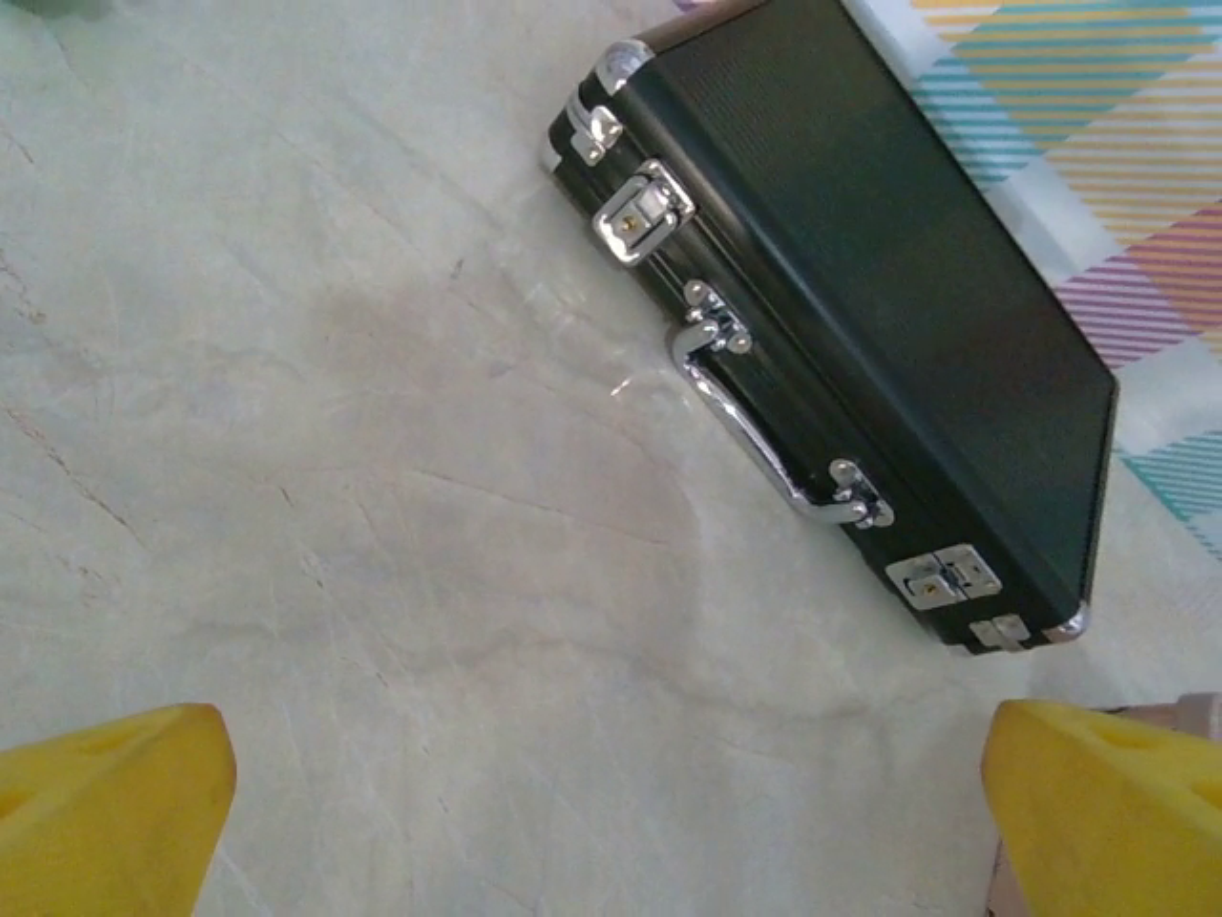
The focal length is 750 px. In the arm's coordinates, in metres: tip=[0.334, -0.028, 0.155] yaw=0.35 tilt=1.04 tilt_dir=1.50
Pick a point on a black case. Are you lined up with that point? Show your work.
Black case: at (860, 325)
Spot straight below the gripper: (303, 787)
Gap right in the picture ≈ 0.158 m
Gap up in the picture ≈ 0.162 m
Picture right, in the arm's axes = (cos(yaw), sin(yaw)) = (cos(0.35), sin(0.35)) = (0.939, 0.343)
Picture up, in the arm's axes = (-sin(yaw), cos(yaw)) = (-0.343, 0.939)
Move = gap right · picture right + gap up · picture up = 0.158 · (0.939, 0.343) + 0.162 · (-0.343, 0.939) = (0.093, 0.206) m
New position = tip + move = (0.334, -0.028) + (0.093, 0.206) = (0.427, 0.178) m
Length of the move = √(0.093² + 0.206²) = 0.226 m
Lined up (within 0.02 m)? 0.226 ≥ 0.02, so no
